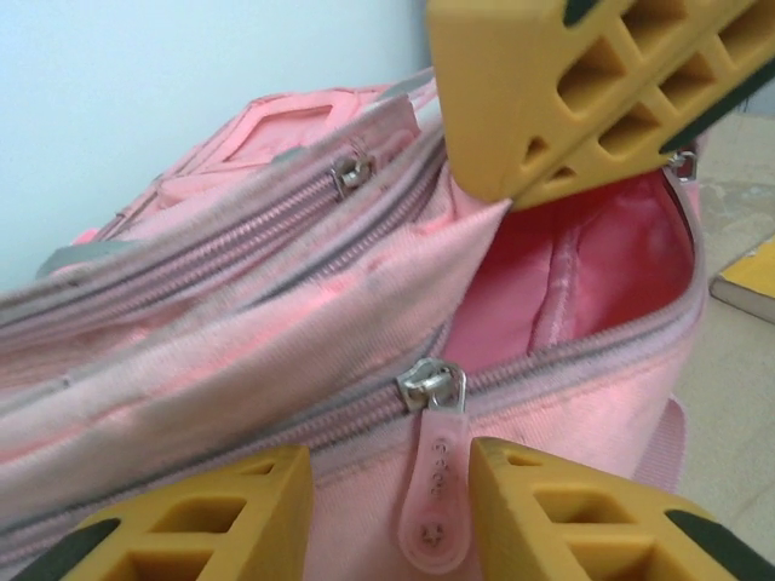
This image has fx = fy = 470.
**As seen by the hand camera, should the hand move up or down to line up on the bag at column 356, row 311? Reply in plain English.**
For the fingers to point right at the bag at column 356, row 311, the wrist-cam view says move up.

